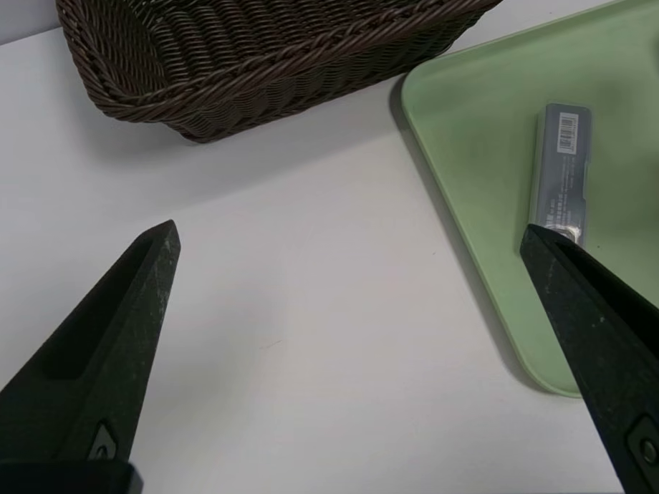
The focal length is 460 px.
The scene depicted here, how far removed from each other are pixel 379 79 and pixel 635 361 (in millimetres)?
336

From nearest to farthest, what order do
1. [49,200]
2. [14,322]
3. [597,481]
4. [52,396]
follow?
[52,396]
[597,481]
[14,322]
[49,200]

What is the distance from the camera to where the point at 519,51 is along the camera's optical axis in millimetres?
383

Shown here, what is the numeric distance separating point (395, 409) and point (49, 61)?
1.375ft

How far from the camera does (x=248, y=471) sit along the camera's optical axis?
291mm

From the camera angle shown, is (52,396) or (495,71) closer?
(52,396)

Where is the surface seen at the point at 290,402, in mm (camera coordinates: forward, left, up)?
(304, 26, -103)

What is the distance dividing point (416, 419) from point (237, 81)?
0.777 feet

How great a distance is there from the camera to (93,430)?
71 mm

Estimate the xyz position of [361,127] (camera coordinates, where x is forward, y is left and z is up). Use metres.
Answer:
(0.370, -0.025, 0.095)

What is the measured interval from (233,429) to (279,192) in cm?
17.3

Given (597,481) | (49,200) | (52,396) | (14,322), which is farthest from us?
(49,200)

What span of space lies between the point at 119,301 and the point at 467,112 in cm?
33.6

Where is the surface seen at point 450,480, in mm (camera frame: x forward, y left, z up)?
(284, -75, -144)

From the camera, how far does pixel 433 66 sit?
0.37 metres

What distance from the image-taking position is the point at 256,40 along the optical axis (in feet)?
1.27

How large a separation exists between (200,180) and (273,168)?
0.06m

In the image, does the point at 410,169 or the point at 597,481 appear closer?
the point at 597,481

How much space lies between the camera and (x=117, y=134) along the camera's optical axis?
0.38 meters

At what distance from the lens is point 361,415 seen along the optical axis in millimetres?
299

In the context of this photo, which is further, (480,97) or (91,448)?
(480,97)

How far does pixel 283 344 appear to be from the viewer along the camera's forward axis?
0.32m

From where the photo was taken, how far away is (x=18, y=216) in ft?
1.18
